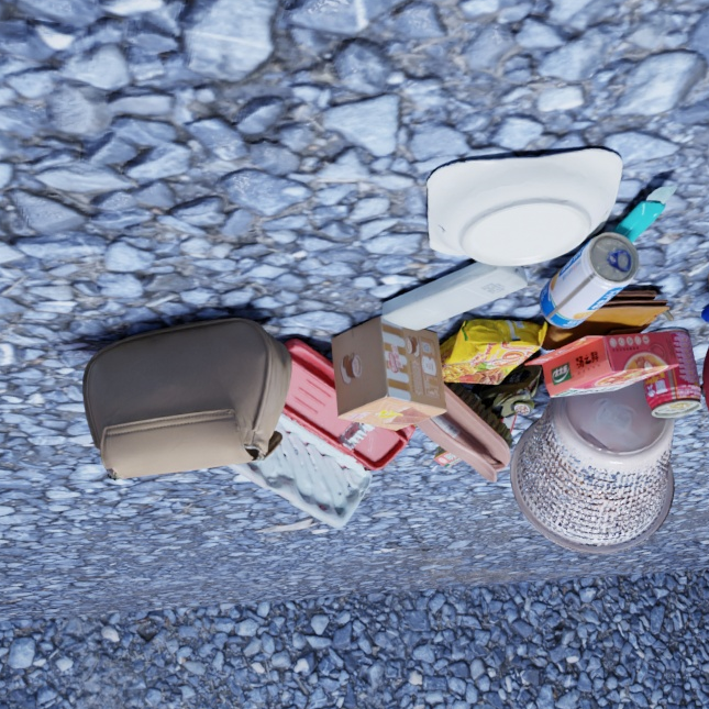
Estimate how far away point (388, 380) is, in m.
1.048
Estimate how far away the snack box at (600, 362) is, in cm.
112.7
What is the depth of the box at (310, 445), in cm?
112.0
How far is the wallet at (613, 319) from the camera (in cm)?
111.4
